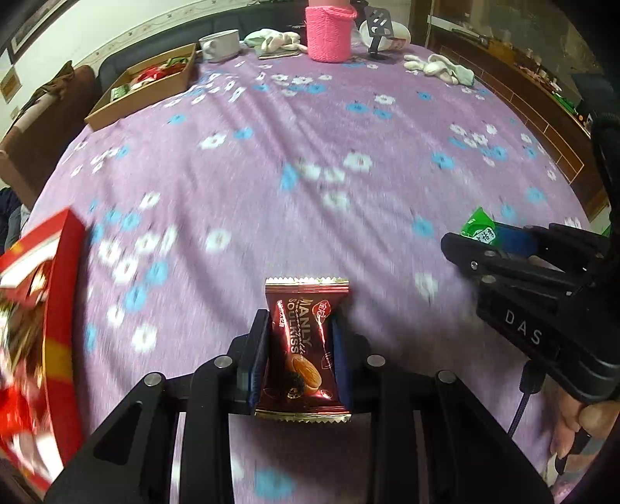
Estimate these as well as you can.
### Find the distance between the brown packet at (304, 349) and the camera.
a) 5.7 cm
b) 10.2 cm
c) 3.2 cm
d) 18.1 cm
b

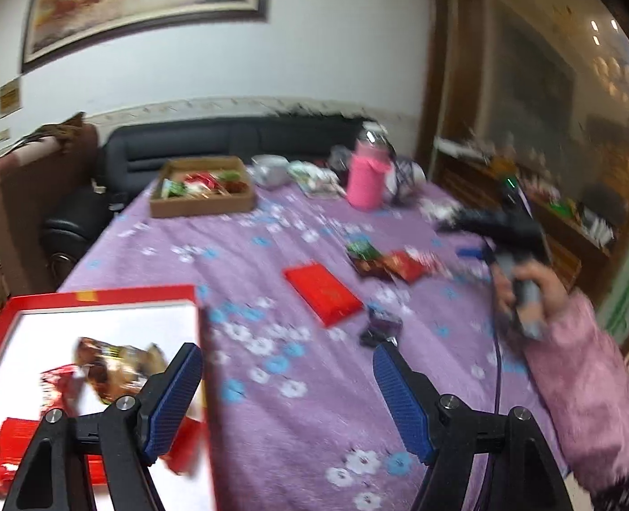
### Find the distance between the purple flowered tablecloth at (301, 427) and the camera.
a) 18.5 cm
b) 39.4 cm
a

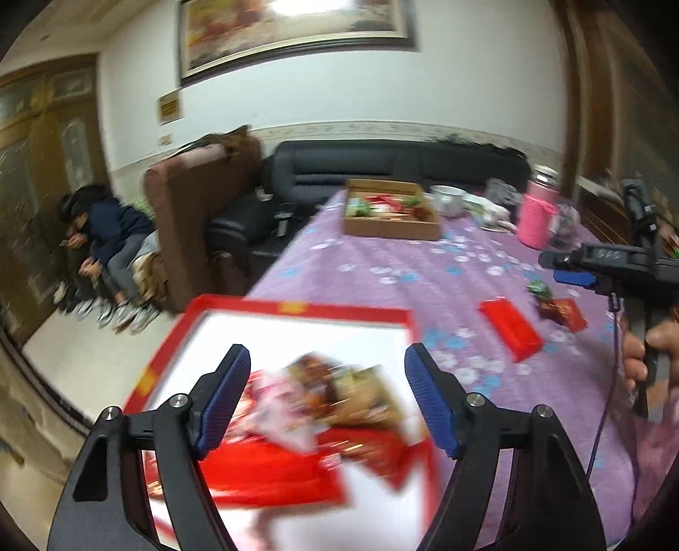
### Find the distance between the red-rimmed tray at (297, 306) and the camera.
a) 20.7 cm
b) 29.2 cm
b

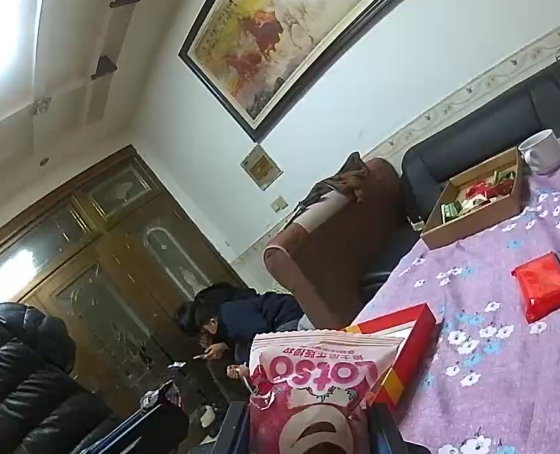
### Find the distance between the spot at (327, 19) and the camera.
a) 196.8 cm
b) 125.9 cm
a

